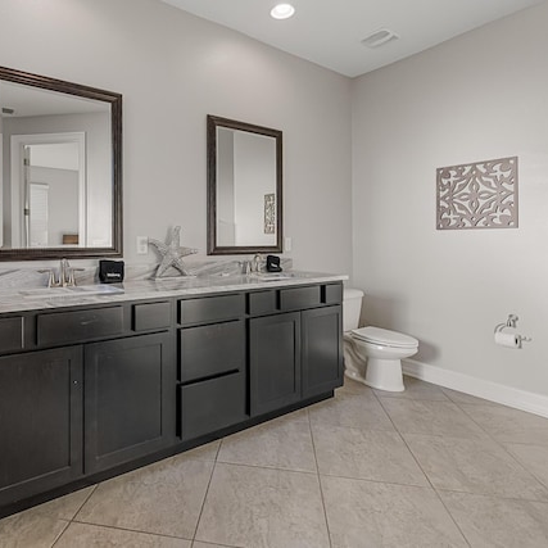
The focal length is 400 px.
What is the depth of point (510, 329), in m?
2.852
